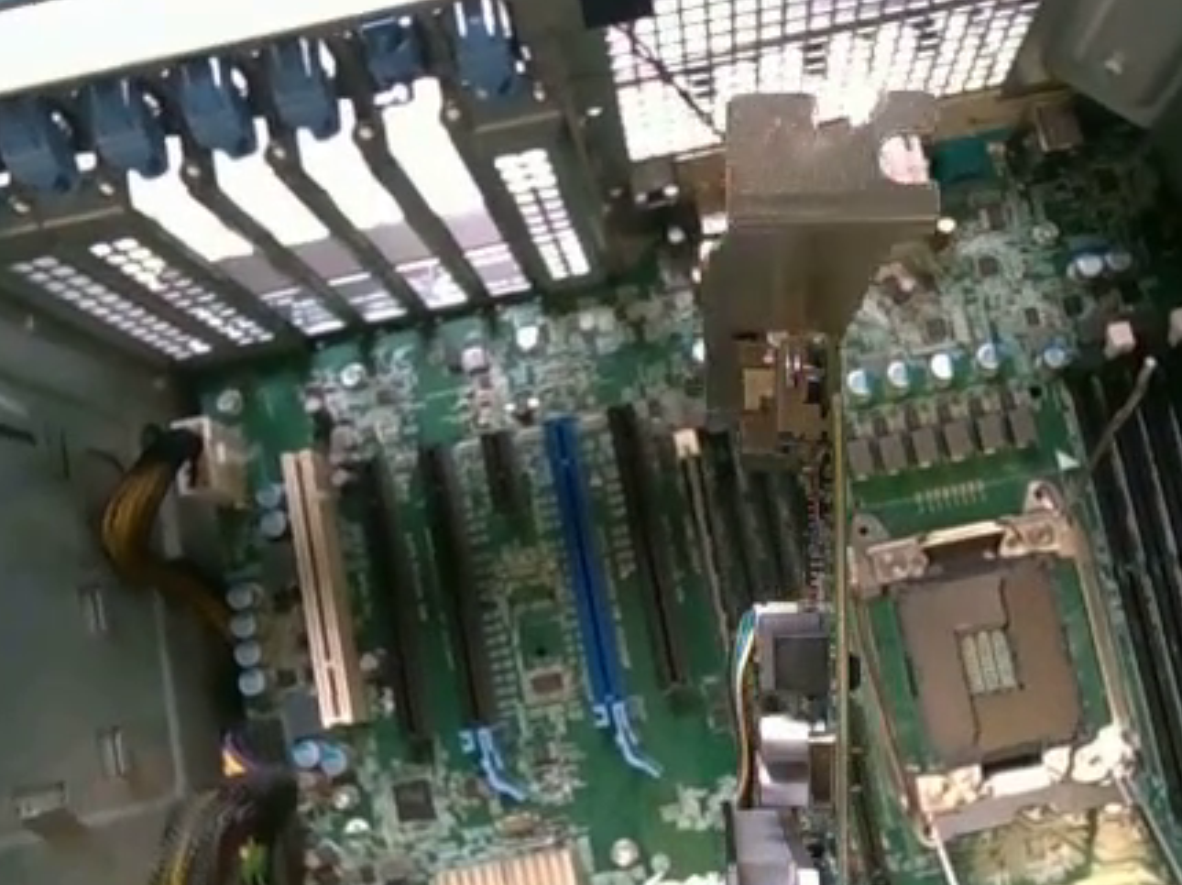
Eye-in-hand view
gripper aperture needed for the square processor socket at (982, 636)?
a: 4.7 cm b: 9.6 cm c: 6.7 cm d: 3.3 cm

a

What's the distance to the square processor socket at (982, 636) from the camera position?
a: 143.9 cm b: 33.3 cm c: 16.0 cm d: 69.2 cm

b

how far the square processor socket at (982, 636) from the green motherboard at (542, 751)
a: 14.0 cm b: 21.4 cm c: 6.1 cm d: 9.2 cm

a

